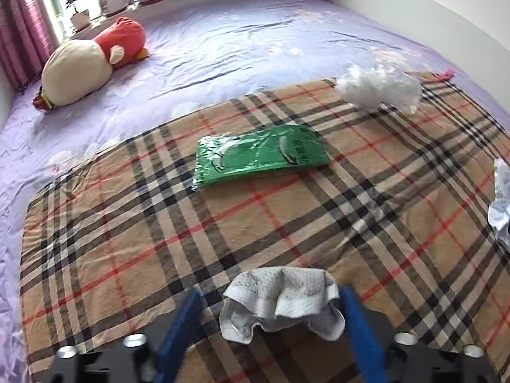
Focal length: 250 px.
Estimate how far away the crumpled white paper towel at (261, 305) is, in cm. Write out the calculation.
Actual size ≈ 5.0 cm
Edge pixels: (221, 307), (332, 302)
Apparent size = √((332 − 221)² + (307 − 302)²) = 111 px
Depth = focal length × actual size ÷ apparent size = 250 × 5.0 ÷ 111 = 11.3 cm
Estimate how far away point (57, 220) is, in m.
0.152
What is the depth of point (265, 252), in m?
0.139
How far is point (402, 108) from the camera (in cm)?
19.9
